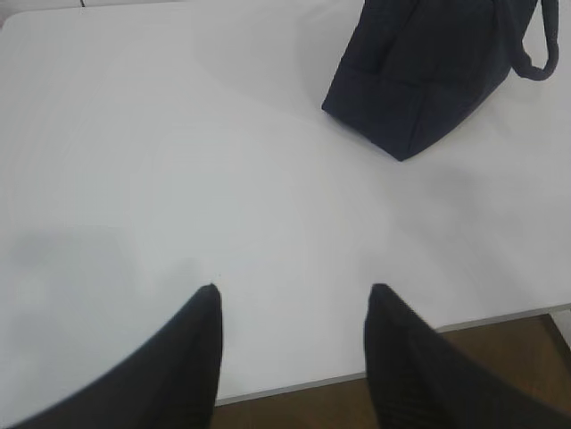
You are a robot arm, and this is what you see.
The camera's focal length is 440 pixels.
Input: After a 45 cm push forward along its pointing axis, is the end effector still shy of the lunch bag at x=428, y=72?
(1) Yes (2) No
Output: (2) No
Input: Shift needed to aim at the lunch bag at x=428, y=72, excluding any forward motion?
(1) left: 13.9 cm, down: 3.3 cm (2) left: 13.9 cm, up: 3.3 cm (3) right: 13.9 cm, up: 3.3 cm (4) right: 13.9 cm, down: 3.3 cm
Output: (3) right: 13.9 cm, up: 3.3 cm
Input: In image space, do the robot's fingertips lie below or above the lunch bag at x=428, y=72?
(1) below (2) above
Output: (1) below
